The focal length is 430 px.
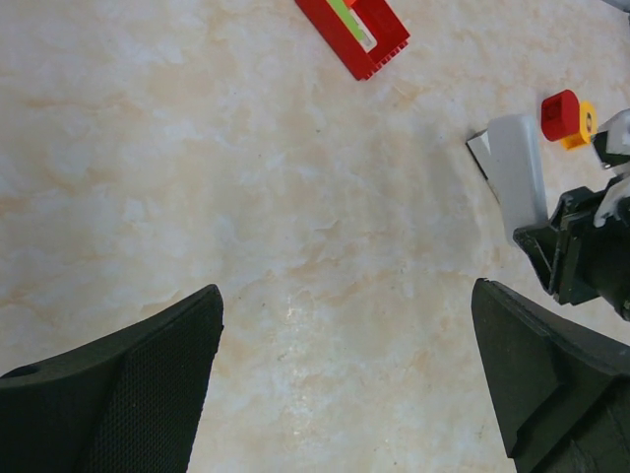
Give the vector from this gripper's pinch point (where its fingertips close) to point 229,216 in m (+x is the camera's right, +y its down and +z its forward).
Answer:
(-0.081, -0.035, 0.199)

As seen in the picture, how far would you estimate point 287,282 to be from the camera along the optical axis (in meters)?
0.361

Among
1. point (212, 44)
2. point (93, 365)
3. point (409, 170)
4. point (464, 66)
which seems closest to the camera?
point (93, 365)

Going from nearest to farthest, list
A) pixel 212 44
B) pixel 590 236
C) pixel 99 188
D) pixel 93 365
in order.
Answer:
pixel 93 365, pixel 590 236, pixel 99 188, pixel 212 44

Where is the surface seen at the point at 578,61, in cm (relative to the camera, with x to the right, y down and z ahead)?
(40.5, -27.0, 61.6)

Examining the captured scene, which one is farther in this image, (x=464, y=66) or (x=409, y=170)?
(x=464, y=66)

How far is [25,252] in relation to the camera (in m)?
0.287

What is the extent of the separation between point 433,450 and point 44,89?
1.436ft

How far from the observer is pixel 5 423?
57mm

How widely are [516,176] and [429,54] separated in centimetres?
18.5

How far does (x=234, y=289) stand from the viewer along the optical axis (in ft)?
1.118

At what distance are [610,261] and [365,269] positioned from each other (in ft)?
0.649

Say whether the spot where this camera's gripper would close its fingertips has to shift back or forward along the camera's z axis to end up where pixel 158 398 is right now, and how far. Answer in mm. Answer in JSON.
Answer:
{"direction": "back", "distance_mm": 50}

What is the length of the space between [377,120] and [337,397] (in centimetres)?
26.6

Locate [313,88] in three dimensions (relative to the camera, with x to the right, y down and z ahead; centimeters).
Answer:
(-0.1, -13.8, 39.9)

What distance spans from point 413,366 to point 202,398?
314 millimetres

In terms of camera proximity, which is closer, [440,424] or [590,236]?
[590,236]

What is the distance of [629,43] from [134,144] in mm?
834

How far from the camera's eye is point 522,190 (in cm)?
38.3

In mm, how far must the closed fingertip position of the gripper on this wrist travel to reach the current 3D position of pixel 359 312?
245

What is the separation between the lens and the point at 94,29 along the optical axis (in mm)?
325

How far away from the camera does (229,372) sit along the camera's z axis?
1.081 feet

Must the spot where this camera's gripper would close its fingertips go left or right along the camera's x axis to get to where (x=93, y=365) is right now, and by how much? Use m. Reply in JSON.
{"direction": "left", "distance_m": 0.054}

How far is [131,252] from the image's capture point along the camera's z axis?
1.028 feet

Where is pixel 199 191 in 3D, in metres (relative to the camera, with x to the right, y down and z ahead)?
(-0.089, -0.035, 0.340)

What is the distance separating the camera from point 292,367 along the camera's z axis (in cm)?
35.2
